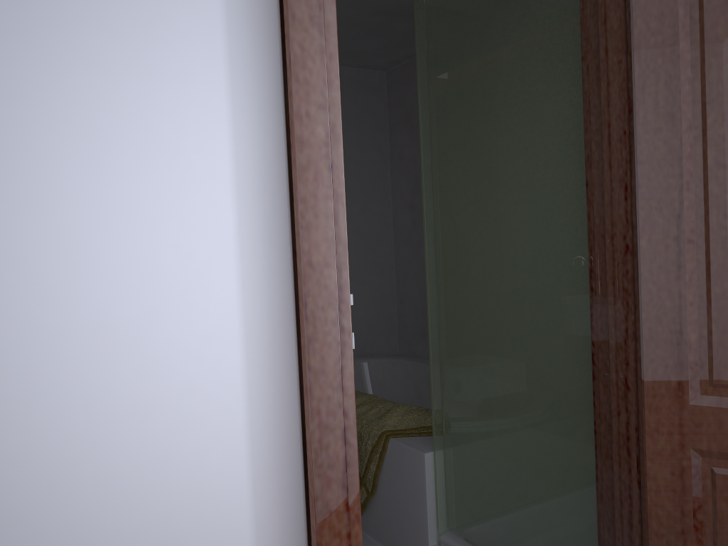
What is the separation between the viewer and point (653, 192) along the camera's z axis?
1273 mm

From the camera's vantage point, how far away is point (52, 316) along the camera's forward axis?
31.6 inches

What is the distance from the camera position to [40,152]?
0.79 metres

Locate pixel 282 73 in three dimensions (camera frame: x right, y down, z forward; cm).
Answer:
(-12, -30, 96)

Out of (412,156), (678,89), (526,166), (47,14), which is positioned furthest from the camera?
(412,156)

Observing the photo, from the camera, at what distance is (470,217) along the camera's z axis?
1.98m

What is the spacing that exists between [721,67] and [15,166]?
121 centimetres

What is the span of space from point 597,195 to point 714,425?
0.54 metres

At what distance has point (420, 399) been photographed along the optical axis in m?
3.67

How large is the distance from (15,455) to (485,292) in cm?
142

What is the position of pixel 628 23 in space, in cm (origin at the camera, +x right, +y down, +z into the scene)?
(55, -52, 132)

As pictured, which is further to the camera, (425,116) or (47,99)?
(425,116)

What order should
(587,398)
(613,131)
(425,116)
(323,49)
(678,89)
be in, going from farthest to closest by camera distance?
1. (425,116)
2. (587,398)
3. (613,131)
4. (678,89)
5. (323,49)

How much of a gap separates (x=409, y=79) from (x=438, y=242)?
6.91 ft

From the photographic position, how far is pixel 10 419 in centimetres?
78

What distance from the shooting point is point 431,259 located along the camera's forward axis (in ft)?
7.06

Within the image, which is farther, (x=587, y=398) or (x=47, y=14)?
(x=587, y=398)

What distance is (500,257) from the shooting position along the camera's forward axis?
1872 millimetres

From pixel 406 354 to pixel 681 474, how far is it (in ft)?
9.51

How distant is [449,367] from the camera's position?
212 centimetres

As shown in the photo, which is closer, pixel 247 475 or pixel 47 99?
pixel 47 99

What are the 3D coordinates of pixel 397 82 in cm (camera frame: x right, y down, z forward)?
(21, -122, 404)

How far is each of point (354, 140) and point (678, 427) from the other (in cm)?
309
